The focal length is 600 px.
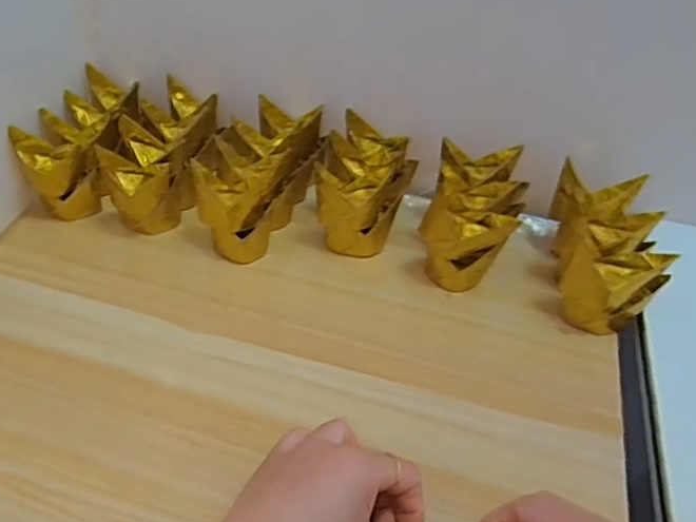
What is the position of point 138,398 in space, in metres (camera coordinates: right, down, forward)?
(-0.129, 0.085, 0.348)

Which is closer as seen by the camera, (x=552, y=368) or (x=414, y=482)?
(x=414, y=482)

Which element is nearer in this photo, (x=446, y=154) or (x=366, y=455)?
(x=366, y=455)

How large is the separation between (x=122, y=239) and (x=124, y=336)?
10.5cm

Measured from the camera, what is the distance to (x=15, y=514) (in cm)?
28.4

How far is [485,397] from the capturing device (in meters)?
0.388

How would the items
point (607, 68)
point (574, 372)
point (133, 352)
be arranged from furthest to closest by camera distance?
point (607, 68)
point (574, 372)
point (133, 352)

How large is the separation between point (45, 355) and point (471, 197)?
1.065 feet

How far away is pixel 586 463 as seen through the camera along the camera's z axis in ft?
1.183

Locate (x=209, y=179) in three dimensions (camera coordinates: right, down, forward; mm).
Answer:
(-102, -57, 431)

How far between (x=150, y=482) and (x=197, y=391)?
0.064 meters

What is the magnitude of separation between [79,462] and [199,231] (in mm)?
215

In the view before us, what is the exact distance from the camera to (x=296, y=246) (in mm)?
473

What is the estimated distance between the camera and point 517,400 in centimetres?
38.9

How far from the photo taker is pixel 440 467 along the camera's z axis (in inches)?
13.54

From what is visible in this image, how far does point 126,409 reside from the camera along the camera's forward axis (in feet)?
1.119

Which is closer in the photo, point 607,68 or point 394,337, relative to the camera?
point 394,337

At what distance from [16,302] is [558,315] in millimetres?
381

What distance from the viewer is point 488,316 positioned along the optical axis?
0.443m

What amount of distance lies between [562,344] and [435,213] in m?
0.122

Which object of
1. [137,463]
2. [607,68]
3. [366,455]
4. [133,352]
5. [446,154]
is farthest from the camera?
[607,68]

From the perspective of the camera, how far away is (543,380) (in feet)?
1.324

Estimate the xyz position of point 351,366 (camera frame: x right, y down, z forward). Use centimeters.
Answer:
(0.1, 7.0, 38.9)
